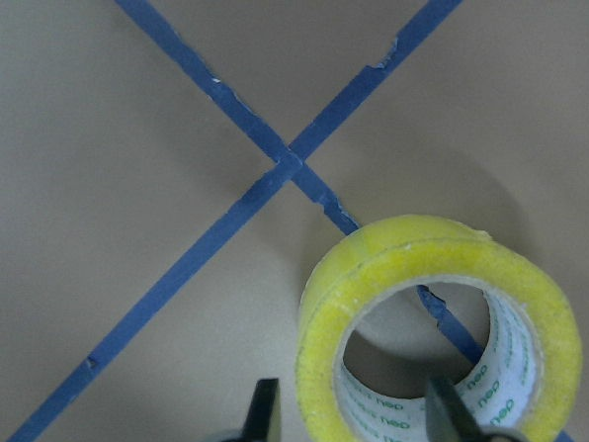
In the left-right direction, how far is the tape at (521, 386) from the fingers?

7.2cm to the right

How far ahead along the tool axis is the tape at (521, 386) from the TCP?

~3.0cm

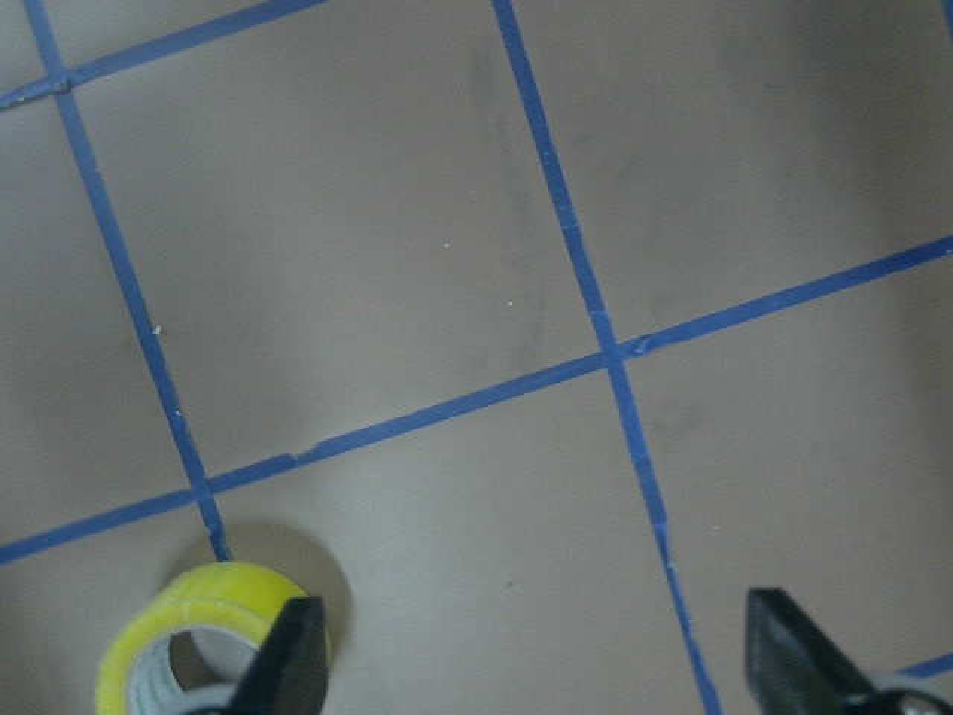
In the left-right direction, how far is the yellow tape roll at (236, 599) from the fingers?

13.8cm to the left

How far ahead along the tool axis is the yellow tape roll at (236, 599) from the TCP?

~18.9cm

